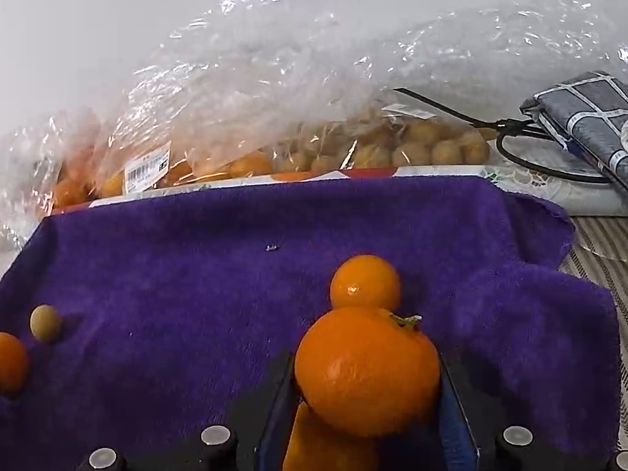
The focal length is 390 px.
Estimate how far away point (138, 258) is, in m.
0.226
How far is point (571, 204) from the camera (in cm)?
21.2
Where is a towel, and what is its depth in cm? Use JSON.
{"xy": [178, 296], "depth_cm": 19.9}
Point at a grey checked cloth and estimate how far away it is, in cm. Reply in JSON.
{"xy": [575, 104], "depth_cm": 20.9}
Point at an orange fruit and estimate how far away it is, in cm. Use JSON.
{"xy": [366, 370], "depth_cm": 9.4}
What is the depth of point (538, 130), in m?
0.262
